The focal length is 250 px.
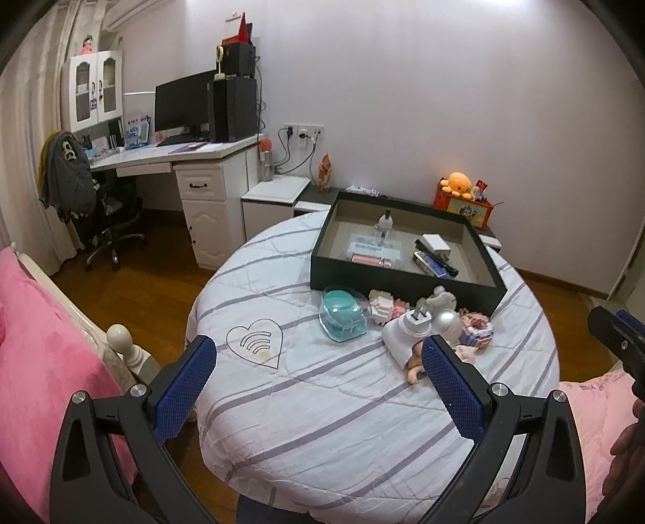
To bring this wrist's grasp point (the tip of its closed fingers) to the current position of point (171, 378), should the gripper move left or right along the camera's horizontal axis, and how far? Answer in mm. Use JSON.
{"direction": "left", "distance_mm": 52}

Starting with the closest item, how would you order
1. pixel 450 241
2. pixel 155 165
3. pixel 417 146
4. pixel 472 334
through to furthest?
pixel 472 334 < pixel 450 241 < pixel 155 165 < pixel 417 146

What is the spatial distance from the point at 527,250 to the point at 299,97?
1.97 meters

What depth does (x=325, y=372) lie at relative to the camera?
9.31 inches

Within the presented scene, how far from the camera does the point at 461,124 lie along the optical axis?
1.10 meters

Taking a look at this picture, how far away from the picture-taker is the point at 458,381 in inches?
2.84

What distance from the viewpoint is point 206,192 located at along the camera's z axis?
1116 millimetres

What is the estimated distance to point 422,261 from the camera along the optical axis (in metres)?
0.38

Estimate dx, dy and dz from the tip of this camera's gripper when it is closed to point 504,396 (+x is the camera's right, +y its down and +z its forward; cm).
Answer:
(6.3, 0.9, -7.4)

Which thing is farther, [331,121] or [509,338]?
[331,121]

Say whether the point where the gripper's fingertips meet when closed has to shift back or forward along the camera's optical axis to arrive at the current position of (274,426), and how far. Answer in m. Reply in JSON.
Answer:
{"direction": "forward", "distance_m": 0.057}

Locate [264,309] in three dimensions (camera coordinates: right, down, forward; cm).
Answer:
(-6.4, 5.4, 29.9)

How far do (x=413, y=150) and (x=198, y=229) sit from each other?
1316mm

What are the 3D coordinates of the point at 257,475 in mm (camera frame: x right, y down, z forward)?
(-54, 193, 162)

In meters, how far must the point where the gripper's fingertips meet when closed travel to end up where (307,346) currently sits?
0.14

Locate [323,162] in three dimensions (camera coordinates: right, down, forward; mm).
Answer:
(42, -591, 1338)

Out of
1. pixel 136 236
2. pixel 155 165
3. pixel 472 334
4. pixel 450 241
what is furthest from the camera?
pixel 136 236

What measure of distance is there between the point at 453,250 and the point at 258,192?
1131mm

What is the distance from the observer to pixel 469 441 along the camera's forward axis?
0.536 feet

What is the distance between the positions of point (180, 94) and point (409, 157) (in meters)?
1.51

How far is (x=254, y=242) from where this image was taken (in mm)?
423

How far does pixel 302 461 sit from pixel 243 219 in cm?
132.9

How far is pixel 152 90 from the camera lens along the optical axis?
126.7 cm

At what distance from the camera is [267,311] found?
29.7 cm

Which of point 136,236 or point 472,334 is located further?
point 136,236

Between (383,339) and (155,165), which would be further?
(155,165)

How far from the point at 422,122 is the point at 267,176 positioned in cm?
99.5
